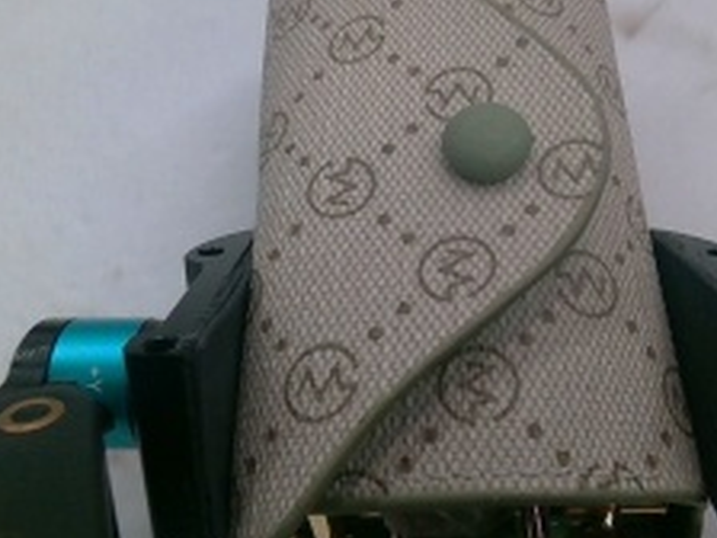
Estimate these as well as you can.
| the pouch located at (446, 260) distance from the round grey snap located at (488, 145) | 14 mm |
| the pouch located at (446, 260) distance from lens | 77 mm |
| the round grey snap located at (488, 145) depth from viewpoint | 78 mm |
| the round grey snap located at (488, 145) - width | 10 mm |
